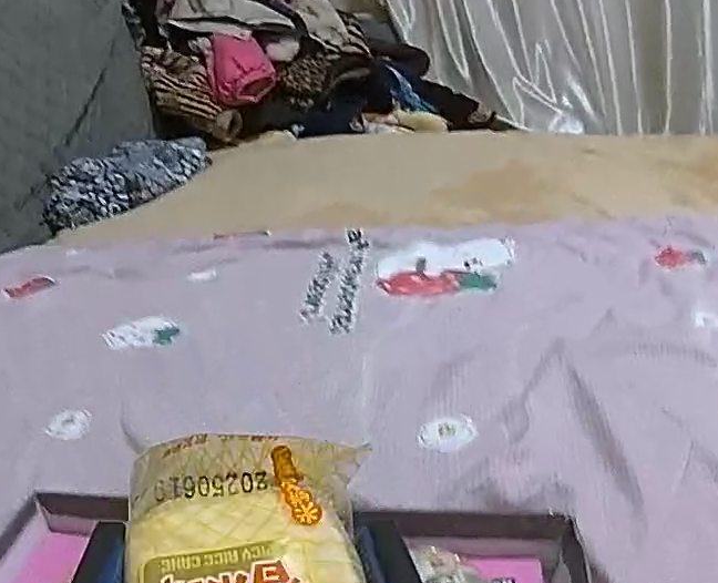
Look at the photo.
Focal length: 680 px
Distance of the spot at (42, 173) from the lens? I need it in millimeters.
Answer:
1157 millimeters.
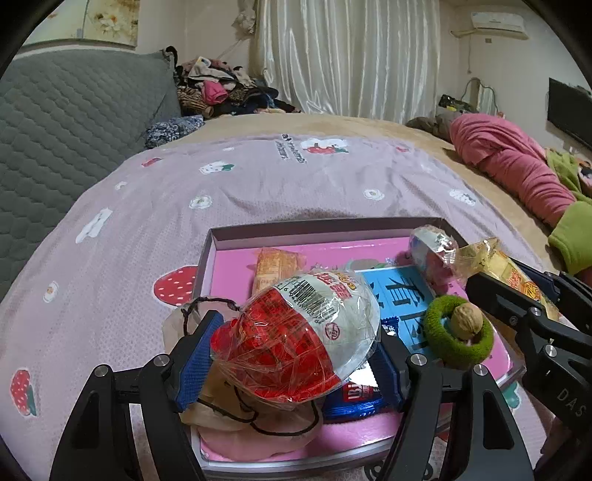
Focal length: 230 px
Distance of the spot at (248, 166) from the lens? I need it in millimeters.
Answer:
431 millimeters.
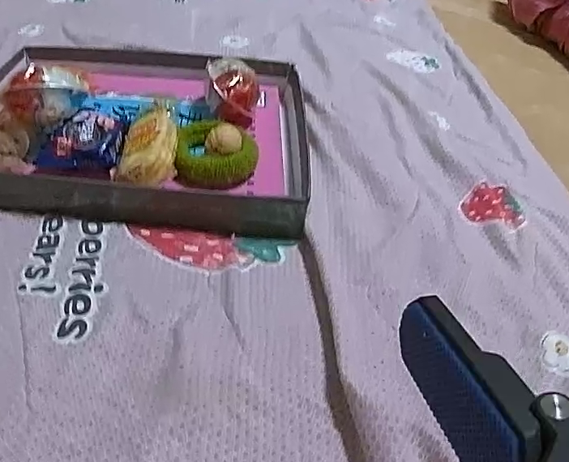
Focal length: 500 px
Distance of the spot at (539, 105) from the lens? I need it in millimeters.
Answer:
609 millimeters.
